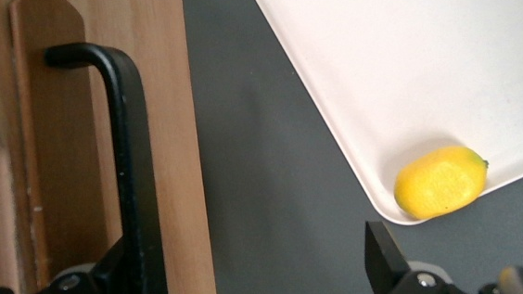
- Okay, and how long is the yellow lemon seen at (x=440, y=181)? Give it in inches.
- 3.3 in
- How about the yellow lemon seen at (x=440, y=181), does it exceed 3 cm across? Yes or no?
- Yes
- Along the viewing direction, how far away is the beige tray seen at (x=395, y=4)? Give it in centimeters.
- 35.1 cm
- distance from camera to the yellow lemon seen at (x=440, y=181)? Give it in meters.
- 0.306 m
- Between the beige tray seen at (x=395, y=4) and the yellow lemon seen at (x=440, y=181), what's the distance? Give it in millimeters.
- 173 mm
